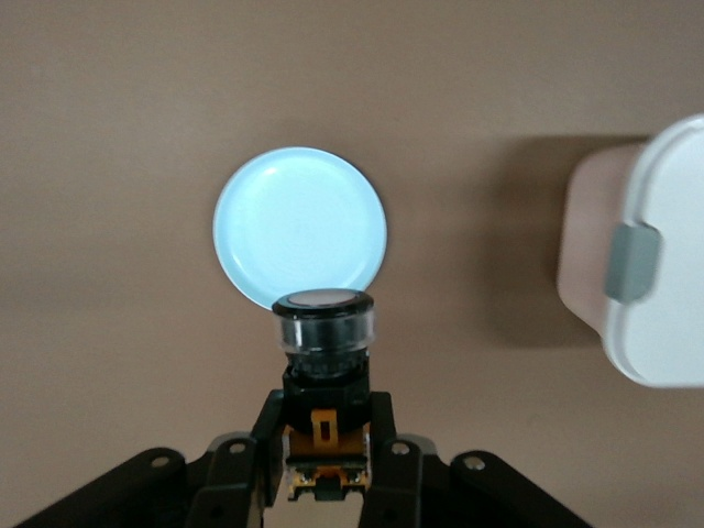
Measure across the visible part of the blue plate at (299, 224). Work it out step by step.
Actual size ≈ 18.4 cm
Edge pixels: (215, 241), (381, 207)
Size in the image = sqrt((381 - 215)^2 + (241 - 207)^2) = 169 px
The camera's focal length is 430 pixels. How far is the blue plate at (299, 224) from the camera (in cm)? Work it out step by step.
Depth = focal length * actual size / size in the image = 430 * 18.4 / 169 = 46.8 cm
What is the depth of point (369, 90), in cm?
44.9
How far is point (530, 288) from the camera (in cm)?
51.8
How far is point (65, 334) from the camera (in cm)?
49.3
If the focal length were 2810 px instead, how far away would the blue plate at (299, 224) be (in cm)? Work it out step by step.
Depth = focal length * actual size / size in the image = 2810 * 18.4 / 169 = 305.9 cm
